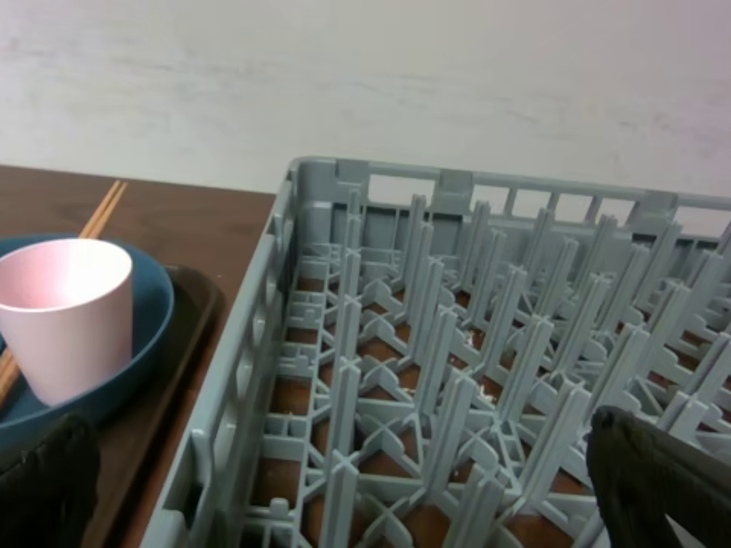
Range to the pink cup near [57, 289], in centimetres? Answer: The distance from the camera to the pink cup near [57, 289] is 30.6 centimetres.
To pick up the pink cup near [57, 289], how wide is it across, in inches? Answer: The real-world width of the pink cup near [57, 289] is close to 2.8 inches.
